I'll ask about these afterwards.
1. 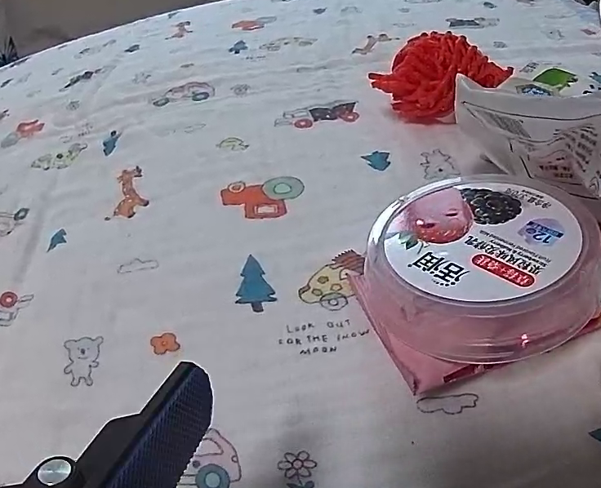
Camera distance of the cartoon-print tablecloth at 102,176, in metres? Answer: 0.314
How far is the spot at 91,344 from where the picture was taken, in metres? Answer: 0.216
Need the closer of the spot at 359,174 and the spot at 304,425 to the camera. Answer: spot at 304,425
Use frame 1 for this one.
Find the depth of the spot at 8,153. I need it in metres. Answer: 0.371
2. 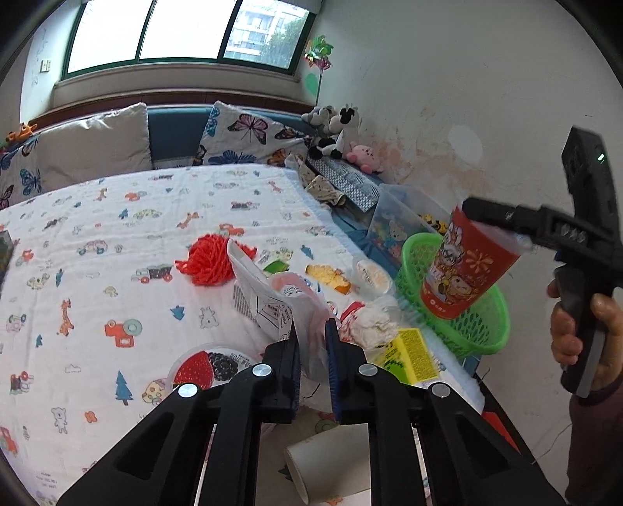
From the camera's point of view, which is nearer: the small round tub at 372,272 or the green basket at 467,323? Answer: small round tub
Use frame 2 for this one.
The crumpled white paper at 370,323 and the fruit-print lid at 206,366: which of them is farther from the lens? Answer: crumpled white paper
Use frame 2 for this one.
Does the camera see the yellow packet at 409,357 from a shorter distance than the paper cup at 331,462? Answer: No.
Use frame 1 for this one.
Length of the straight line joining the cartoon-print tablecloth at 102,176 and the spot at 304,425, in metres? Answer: 0.221
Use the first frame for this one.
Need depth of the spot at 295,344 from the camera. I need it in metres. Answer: 0.200
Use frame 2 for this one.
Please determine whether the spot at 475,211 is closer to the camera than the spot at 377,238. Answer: Yes.
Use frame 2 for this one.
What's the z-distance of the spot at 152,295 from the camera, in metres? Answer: 0.225
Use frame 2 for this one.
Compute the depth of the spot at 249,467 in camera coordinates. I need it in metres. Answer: 0.039
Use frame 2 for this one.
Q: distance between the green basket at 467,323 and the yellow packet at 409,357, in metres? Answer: 0.361
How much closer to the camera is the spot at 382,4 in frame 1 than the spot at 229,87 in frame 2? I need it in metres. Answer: 0.894
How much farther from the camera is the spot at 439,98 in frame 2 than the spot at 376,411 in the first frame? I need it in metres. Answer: 0.657
